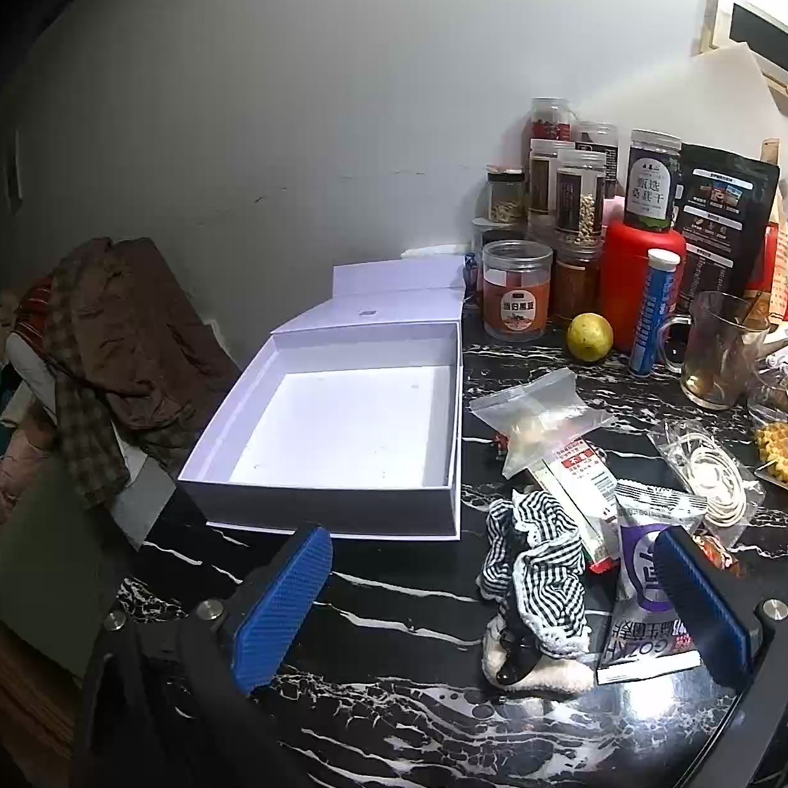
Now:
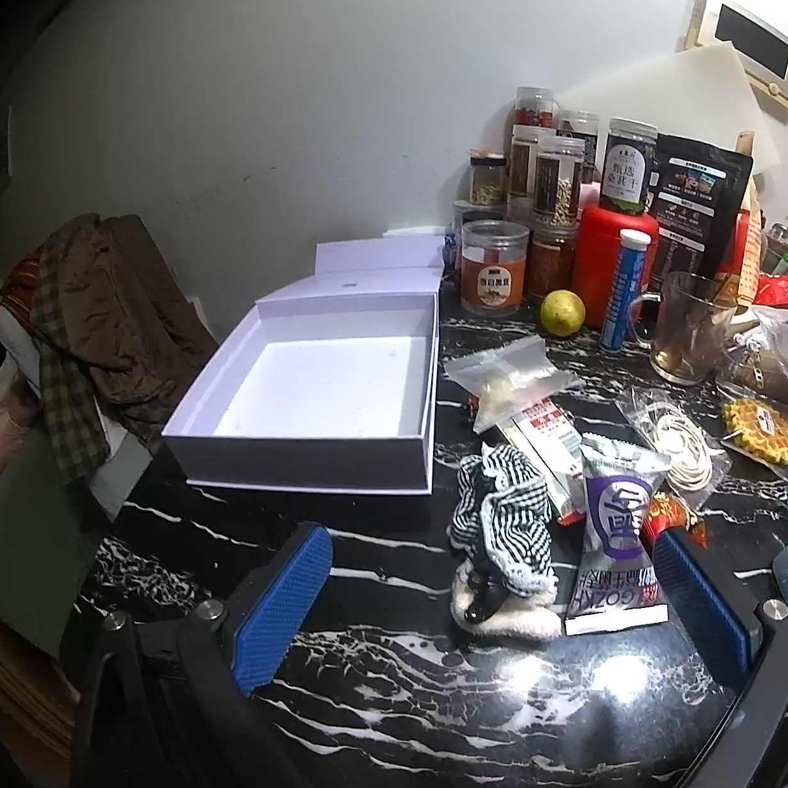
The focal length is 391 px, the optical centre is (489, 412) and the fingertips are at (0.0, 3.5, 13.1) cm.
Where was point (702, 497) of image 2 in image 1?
[736, 533]
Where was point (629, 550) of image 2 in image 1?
[664, 602]
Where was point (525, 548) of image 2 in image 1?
[559, 608]
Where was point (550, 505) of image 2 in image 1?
[584, 555]
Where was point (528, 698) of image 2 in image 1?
[559, 746]
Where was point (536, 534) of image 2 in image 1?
[570, 591]
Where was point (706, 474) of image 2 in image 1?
[740, 508]
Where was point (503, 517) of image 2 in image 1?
[536, 575]
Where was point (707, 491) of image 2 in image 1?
[741, 526]
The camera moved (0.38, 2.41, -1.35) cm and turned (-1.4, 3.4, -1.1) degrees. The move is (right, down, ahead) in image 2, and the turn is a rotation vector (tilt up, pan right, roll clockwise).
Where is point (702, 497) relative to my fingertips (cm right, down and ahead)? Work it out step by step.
Match in image 1: (736, 533)
Lens distortion: too large to triangulate
Depth by eye ~ 28.6 cm
Right of the camera ~ 17.8 cm
Down from the camera ~ 7.1 cm
From the fingertips = (right, down, depth) - fingertips = (17.8, 7.1, 28.6) - (0.0, 3.5, 13.1) = (17.8, 3.6, 15.5) cm
Would closing now pinch that exact spot? no
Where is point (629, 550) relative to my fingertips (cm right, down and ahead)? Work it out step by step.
Match in image 1: (664, 602)
Lens distortion: too large to triangulate
Depth by eye ~ 20.7 cm
Right of the camera ~ 8.2 cm
Down from the camera ~ 8.0 cm
From the fingertips = (right, down, depth) - fingertips = (8.2, 8.0, 20.7) - (0.0, 3.5, 13.1) = (8.2, 4.5, 7.6) cm
Would closing now pinch that exact spot? no
